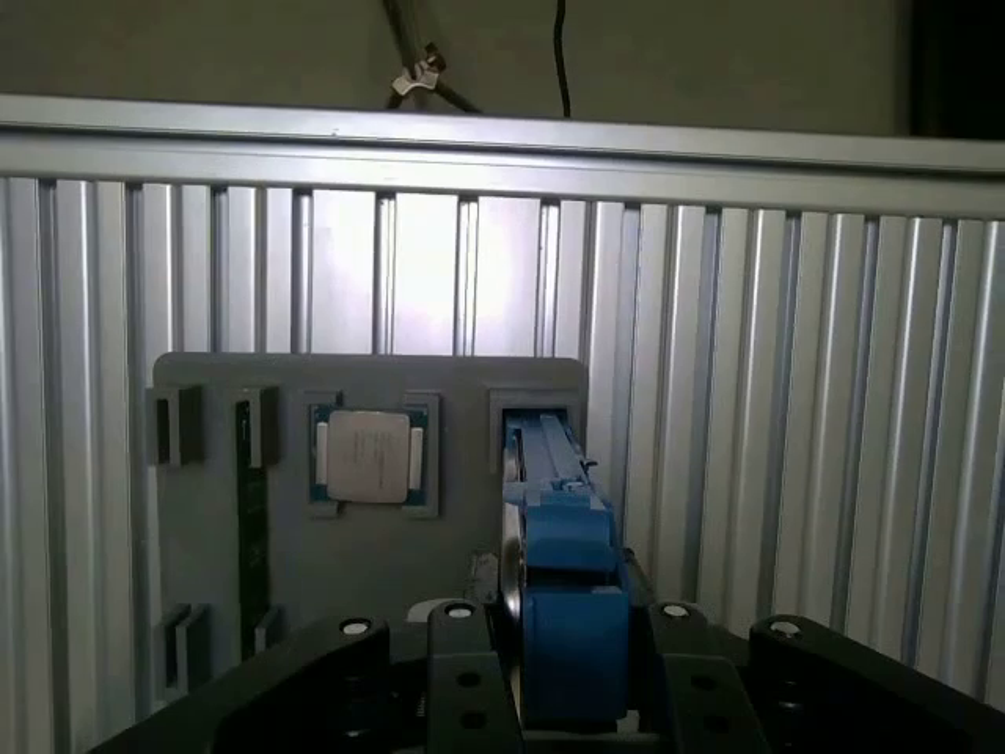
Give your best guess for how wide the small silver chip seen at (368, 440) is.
Around 3.8 centimetres across.

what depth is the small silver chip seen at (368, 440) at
Roughly 28.3 centimetres from the viewpoint.

